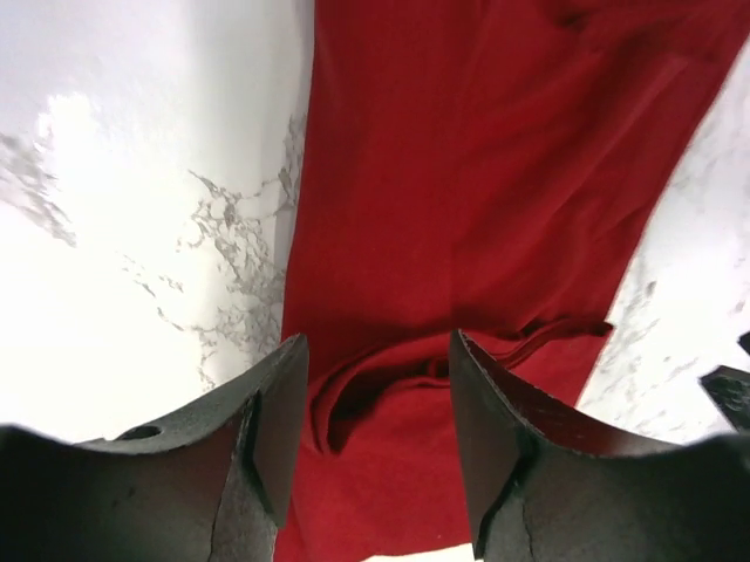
1. how much distance between gripper fingers and the red cloth at <496, 143>
In m, please.
about 0.119 m
